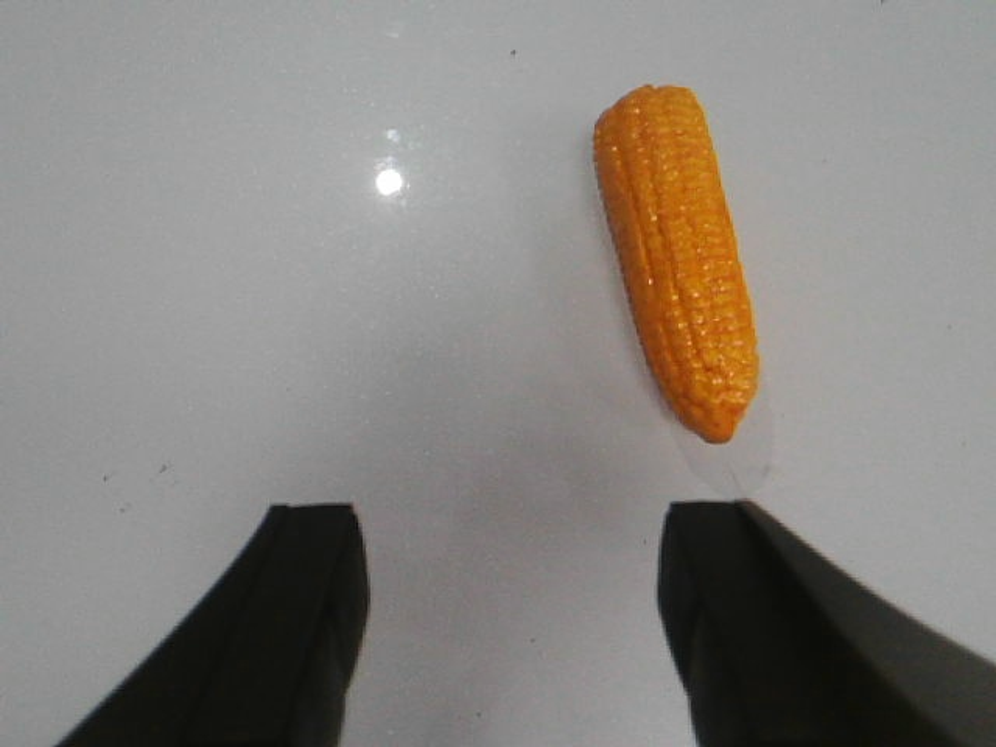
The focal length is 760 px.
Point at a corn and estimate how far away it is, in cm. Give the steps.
Position in the image: (655, 159)
Edge pixels: (637, 89), (723, 441)
Size in the image = sqrt((723 - 637)**2 + (441 - 89)**2) = 362 px
Real size ~ 13.5 cm
Distance = focal length * real size / size in the image = 760 * 13.5 / 362 = 28.3 cm
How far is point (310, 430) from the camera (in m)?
0.30
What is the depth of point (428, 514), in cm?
29.0
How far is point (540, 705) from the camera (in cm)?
26.7
